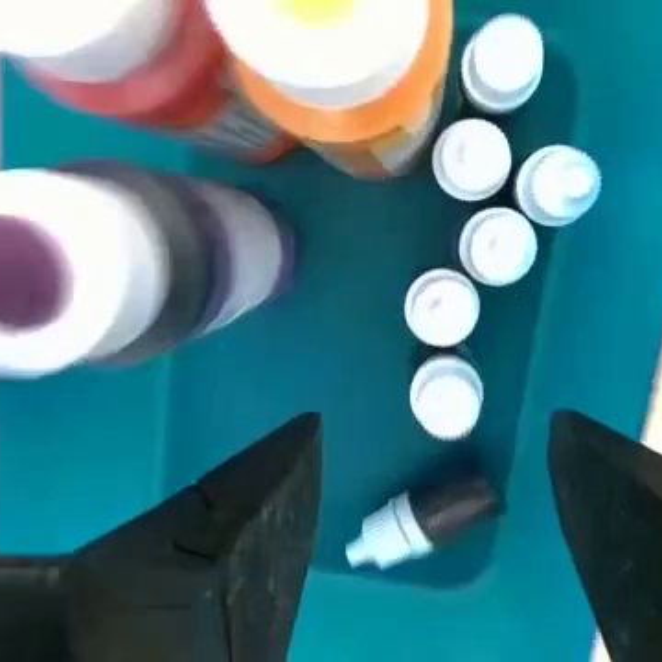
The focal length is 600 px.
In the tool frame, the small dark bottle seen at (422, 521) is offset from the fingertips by 0.1 cm to the left, 5.2 cm down and 4.5 cm forward.
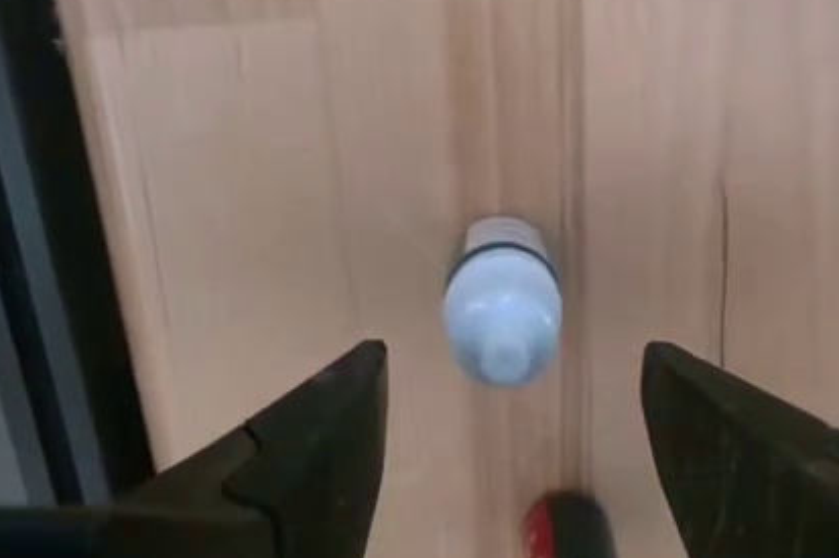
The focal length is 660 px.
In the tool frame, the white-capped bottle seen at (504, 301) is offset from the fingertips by 0.5 cm to the left, 2.2 cm up and 1.6 cm back.
